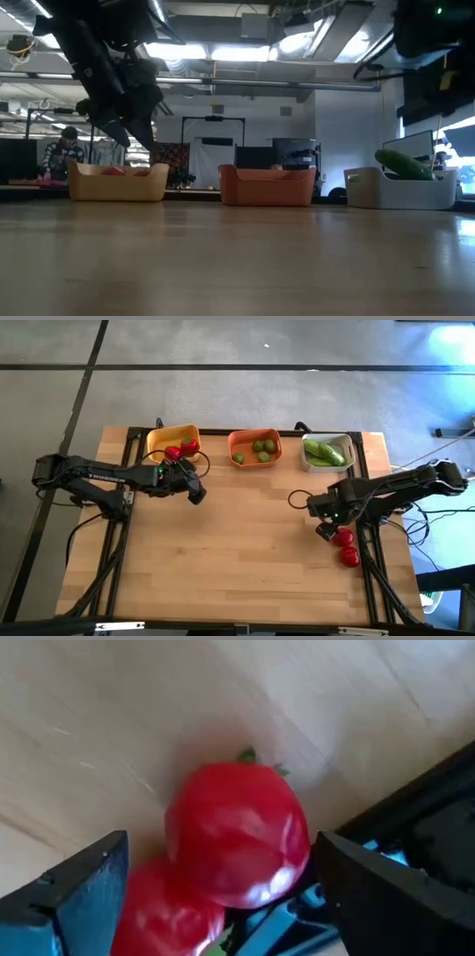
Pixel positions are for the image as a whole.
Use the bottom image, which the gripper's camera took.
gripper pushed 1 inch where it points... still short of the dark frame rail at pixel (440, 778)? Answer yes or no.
yes
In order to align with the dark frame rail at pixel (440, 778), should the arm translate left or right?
right
